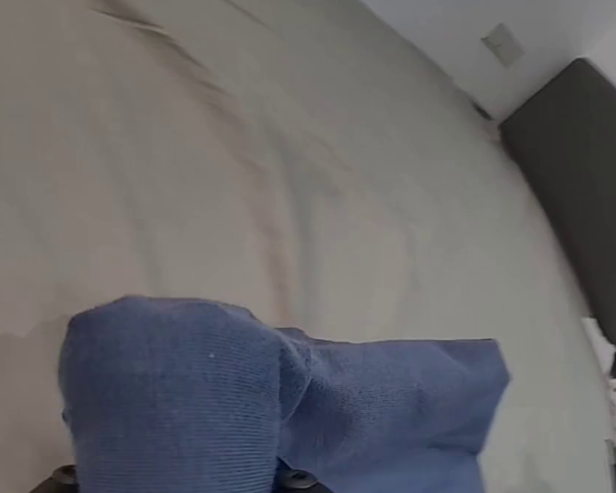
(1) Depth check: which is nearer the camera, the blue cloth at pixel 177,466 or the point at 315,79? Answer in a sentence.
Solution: That would be the blue cloth at pixel 177,466.
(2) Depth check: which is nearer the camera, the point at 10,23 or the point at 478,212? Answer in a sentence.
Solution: That would be the point at 10,23.
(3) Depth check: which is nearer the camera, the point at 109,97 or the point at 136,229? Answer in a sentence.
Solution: That would be the point at 136,229.
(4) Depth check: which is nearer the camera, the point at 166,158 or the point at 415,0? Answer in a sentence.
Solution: That would be the point at 166,158.
